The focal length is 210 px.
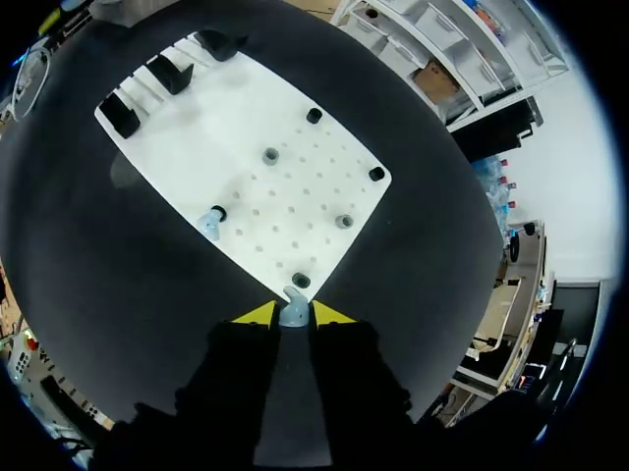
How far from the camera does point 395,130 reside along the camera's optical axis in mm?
213

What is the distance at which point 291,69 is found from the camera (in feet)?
0.584

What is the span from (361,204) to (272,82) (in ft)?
0.484

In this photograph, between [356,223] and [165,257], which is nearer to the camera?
[165,257]

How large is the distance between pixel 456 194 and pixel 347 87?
0.217 metres

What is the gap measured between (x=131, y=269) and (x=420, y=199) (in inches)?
12.04

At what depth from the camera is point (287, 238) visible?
0.163 metres

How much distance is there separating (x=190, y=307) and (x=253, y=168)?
125 millimetres

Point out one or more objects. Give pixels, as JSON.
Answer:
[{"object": "pale blue earbud", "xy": [292, 310]}]

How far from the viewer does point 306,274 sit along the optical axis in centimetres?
16.7

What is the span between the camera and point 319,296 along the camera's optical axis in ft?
0.576

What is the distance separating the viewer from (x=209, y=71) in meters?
0.146

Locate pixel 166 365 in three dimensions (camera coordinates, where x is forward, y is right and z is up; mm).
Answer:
(131, -126, -127)

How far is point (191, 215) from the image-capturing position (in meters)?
0.142

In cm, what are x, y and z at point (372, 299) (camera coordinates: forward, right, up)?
(19.2, 7.1, -7.1)

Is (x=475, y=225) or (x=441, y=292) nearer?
(x=441, y=292)

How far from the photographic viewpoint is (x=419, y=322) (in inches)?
8.39

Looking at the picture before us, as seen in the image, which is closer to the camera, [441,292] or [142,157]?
[142,157]
